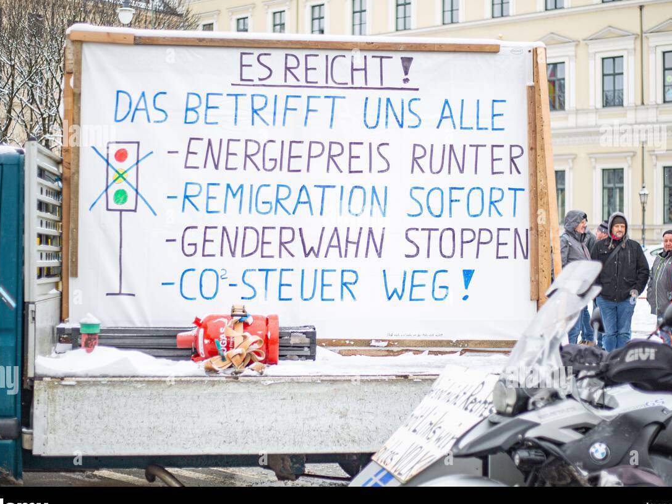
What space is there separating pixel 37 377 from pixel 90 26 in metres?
2.28

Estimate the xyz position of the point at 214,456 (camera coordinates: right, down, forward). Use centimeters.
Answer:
(-68, 115, 473)

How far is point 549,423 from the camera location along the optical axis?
10.1 ft

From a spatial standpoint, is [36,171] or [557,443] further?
[36,171]

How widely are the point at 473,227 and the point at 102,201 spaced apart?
2.36m

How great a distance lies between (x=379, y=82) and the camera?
213 inches

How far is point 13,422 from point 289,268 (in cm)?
183

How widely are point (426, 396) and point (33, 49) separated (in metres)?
23.8

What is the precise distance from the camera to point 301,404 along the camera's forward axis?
4.52 metres

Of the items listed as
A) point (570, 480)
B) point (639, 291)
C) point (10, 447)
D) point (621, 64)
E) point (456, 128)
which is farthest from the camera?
point (621, 64)

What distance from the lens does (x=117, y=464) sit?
4677mm

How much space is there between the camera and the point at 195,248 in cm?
532

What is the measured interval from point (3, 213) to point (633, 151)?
38332mm

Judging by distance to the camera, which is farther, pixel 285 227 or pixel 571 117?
pixel 571 117

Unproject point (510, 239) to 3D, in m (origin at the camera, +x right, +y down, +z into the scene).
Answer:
(1.13, -0.08, 5.38)

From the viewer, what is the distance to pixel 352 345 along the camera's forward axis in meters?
5.32

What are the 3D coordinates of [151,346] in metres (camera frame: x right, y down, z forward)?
(-1.09, 0.56, 4.95)

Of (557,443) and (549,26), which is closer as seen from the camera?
(557,443)

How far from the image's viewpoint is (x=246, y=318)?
4822 mm

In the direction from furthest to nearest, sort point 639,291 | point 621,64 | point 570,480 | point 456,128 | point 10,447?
point 621,64
point 639,291
point 456,128
point 10,447
point 570,480

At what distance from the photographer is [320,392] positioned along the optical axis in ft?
14.8

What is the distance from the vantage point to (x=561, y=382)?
3.26 m

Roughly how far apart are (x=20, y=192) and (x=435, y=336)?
2641 mm
